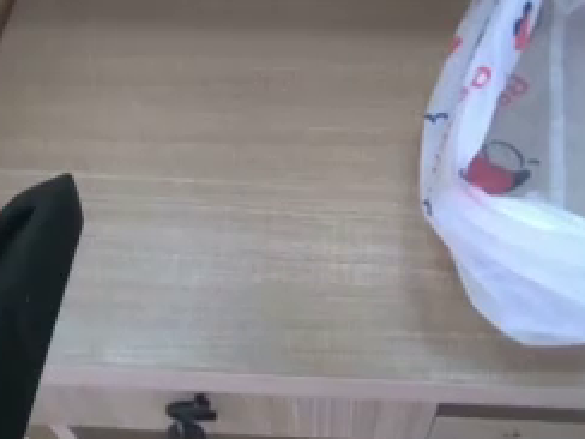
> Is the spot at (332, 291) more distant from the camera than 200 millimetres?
yes
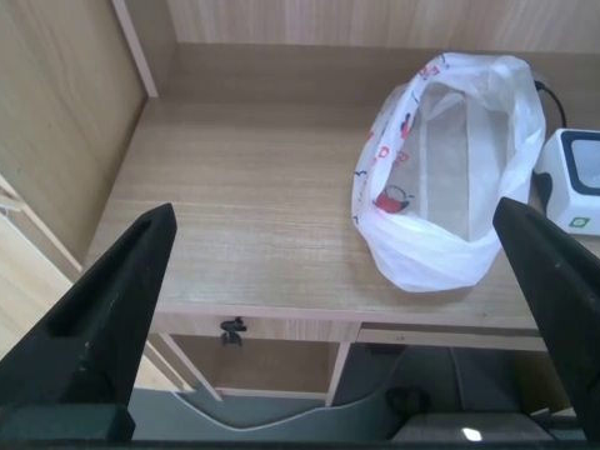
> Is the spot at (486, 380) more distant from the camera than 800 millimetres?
yes
